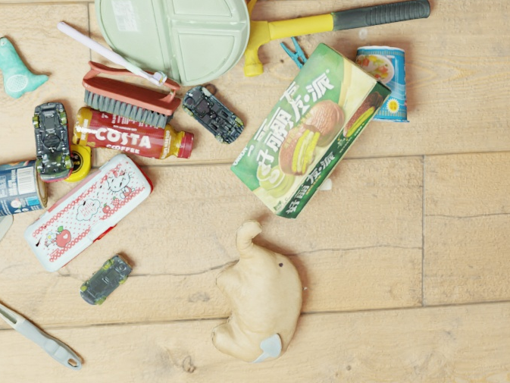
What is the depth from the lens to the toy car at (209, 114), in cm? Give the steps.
Edge pixels: (187, 91), (238, 138)
Real size parallel to the image plane ~ 10.4 cm
Size in the image = sqrt((238 - 187)**2 + (138 - 91)**2) = 69 px
Focal length ~ 700 px
Depth = focal length * real size / size in the image = 700 * 10.4 / 69 = 105.5 cm
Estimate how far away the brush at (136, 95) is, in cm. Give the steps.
Edge pixels: (82, 83), (179, 105)
Real size parallel to the image plane ~ 14.5 cm
Size in the image = sqrt((179 - 82)**2 + (105 - 83)**2) = 99 px
Depth = focal length * real size / size in the image = 700 * 14.5 / 99 = 102.5 cm
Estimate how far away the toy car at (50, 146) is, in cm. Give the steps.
Edge pixels: (48, 102), (57, 180)
Real size parallel to the image plane ~ 11.5 cm
Size in the image = sqrt((57 - 48)**2 + (180 - 102)**2) = 79 px
Depth = focal length * real size / size in the image = 700 * 11.5 / 79 = 101.9 cm
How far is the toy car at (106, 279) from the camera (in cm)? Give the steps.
Edge pixels: (84, 301), (126, 260)
Real size parallel to the image plane ~ 8.9 cm
Size in the image = sqrt((126 - 84)**2 + (301 - 260)**2) = 59 px
Depth = focal length * real size / size in the image = 700 * 8.9 / 59 = 105.6 cm
